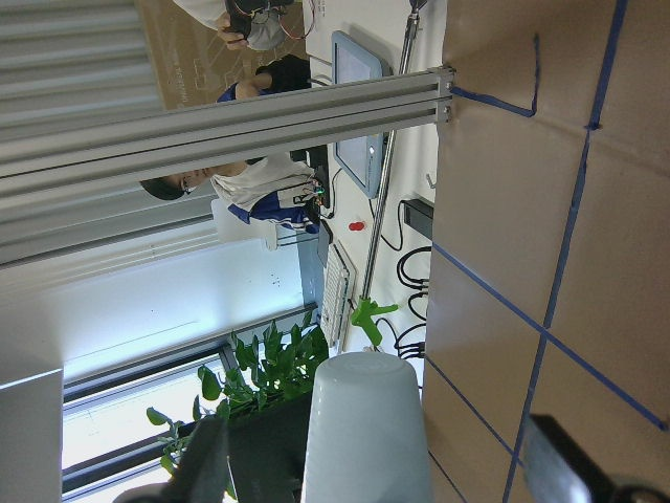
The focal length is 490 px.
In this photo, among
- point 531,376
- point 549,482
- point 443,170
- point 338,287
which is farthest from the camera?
point 338,287

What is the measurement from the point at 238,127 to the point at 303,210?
1169 mm

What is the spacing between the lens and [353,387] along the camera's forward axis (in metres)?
0.247

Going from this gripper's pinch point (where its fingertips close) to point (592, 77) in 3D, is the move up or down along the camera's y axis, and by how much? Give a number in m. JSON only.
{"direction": "up", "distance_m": 0.217}

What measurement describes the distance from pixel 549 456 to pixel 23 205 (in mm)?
504

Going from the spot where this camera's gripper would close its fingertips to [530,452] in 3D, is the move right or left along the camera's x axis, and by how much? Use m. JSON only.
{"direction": "right", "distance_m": 0.044}

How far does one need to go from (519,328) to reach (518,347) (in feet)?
0.098

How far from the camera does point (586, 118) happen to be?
460 mm

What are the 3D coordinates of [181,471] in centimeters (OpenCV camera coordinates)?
(-3.7, 5.2, 11.5)

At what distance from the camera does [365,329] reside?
3.629ft

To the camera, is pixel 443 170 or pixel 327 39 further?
pixel 327 39

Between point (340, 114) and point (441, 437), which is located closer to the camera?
point (340, 114)

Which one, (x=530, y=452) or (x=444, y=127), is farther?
(x=444, y=127)

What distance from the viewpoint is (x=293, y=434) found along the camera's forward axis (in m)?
1.080

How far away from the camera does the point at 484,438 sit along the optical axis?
0.785 meters

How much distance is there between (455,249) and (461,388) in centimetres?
25.1

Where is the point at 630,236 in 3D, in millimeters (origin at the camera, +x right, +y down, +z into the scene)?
(271, -14, 449)

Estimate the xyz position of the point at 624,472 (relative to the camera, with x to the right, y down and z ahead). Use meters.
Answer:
(0.314, 0.241, 0.529)

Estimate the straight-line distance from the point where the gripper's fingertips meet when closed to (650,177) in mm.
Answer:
382

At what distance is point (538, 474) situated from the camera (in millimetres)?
134

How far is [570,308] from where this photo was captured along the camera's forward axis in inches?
21.32

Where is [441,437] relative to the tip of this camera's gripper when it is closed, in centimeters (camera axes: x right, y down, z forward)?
(18.6, 29.6, 76.6)

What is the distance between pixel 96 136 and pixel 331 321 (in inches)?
44.10

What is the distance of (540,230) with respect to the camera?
0.551 meters

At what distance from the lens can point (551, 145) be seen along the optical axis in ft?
1.657

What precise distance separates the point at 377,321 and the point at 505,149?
721mm

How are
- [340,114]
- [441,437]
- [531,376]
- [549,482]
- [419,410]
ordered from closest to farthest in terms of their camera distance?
[549,482]
[419,410]
[340,114]
[531,376]
[441,437]
